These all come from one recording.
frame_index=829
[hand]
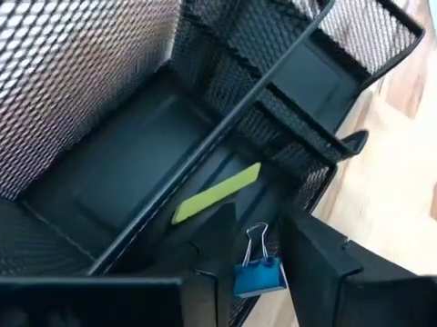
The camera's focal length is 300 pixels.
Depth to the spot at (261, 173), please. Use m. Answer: Roughly 0.171 meters
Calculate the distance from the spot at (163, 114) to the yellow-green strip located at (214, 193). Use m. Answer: Roughly 0.053 meters
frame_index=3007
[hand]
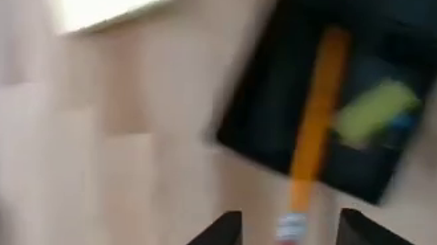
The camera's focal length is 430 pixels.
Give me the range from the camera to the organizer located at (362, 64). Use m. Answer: Roughly 0.285 meters
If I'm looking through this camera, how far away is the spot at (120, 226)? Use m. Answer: Roughly 0.313 meters
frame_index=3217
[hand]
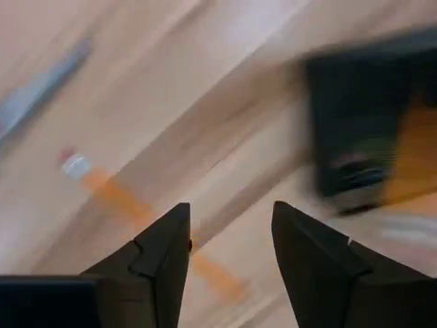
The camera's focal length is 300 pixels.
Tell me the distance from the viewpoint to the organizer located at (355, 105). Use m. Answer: Roughly 0.206 meters
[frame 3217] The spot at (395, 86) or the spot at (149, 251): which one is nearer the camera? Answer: The spot at (149, 251)
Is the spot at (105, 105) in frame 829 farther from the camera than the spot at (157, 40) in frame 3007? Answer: No
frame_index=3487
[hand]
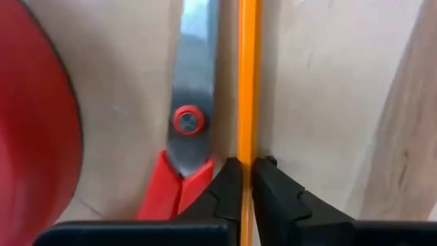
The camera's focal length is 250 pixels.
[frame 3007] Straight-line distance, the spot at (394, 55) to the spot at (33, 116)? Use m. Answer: Roughly 0.259 meters
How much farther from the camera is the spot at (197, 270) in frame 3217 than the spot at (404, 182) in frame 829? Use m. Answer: 0.031 meters
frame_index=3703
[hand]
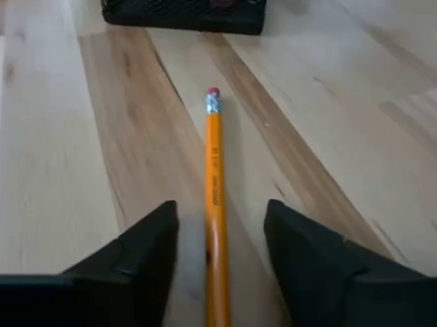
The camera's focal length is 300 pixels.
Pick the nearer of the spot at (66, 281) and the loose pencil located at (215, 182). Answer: The spot at (66, 281)
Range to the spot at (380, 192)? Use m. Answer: Roughly 0.113 meters
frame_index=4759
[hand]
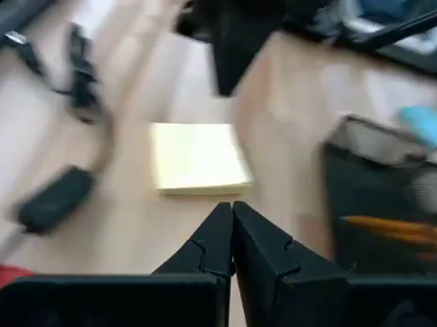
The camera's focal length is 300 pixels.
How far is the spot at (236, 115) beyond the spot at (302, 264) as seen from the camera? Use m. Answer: Roughly 0.278 meters
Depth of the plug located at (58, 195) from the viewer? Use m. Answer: Roughly 0.197 meters
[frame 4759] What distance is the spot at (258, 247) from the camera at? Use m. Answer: Roughly 0.072 meters
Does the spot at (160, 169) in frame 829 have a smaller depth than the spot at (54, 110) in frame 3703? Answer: No
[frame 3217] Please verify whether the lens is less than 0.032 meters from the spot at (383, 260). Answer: No
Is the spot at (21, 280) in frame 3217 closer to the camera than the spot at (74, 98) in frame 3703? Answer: Yes
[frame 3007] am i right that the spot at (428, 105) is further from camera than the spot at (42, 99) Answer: No
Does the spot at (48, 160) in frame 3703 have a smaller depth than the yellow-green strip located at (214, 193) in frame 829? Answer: Yes
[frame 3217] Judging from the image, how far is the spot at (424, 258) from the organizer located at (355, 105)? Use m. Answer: Roughly 0.167 meters
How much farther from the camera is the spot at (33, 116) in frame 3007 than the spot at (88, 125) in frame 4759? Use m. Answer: 0.063 meters
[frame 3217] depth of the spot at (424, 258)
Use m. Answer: Roughly 0.267 meters
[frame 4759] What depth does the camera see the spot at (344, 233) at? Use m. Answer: Roughly 0.276 meters
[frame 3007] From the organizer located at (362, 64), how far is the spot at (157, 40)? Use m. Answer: Roughly 0.143 meters
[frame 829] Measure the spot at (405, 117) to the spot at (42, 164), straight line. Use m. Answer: Roughly 0.241 meters
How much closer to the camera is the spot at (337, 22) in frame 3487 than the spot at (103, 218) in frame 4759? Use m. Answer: 0.137 meters
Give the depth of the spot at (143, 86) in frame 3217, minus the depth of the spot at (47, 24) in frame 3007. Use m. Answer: -0.151 meters
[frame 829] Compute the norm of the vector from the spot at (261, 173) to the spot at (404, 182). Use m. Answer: Roughly 0.110 meters
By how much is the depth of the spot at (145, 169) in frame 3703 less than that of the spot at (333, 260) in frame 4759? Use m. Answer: 0.146 meters
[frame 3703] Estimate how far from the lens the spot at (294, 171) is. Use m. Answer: Roughly 0.112 meters
